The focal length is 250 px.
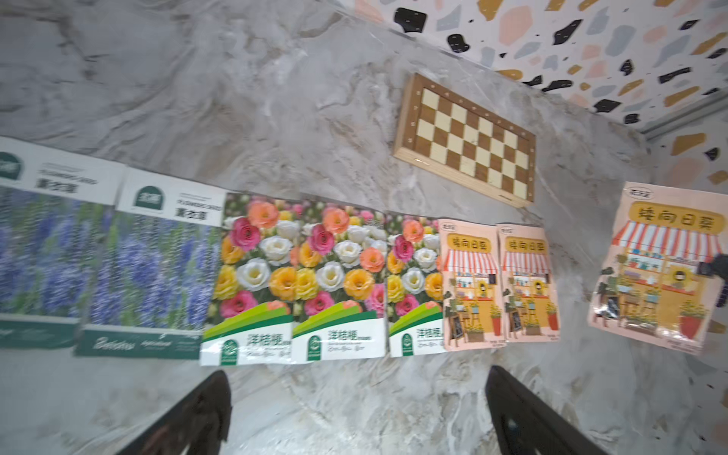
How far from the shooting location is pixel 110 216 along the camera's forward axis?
0.251m

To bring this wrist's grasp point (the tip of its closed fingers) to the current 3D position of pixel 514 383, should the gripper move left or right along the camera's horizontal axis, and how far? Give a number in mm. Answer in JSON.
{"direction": "right", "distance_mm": 50}

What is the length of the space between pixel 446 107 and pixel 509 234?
215 mm

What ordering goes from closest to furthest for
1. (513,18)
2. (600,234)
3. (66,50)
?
1. (66,50)
2. (513,18)
3. (600,234)

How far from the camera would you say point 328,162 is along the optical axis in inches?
13.38

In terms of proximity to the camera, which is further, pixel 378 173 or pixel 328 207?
pixel 378 173

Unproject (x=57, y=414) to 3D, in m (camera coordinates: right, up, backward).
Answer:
(-0.258, -0.141, -0.216)

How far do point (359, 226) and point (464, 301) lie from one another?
7.28 inches

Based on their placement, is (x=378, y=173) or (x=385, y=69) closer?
(x=378, y=173)

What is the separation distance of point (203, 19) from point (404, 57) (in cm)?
28.6

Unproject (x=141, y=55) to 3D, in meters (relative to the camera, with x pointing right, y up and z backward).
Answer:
(-0.246, 0.192, -0.288)

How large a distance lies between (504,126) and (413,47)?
0.642 ft

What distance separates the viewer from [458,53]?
0.482 meters

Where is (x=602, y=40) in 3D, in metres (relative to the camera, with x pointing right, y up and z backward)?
(0.422, 0.320, -0.444)

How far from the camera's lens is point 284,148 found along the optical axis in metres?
0.323

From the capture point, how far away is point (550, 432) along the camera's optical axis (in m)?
0.064

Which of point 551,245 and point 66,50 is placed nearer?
point 66,50

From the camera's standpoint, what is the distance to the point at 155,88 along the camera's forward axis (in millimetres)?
287

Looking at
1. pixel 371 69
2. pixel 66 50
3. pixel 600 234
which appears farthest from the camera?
pixel 600 234

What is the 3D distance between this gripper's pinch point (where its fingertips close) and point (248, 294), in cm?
21.9

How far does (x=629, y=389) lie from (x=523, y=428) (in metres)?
0.610

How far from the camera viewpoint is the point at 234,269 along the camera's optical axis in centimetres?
27.8

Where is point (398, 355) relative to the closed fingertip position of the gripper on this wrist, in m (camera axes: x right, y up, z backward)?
(0.048, -0.088, -0.223)

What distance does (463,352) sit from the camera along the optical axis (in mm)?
355

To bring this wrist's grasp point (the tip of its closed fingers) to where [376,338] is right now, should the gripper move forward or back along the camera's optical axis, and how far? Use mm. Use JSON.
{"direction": "forward", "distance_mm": 219}

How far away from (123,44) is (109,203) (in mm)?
173

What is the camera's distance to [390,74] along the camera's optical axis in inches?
15.83
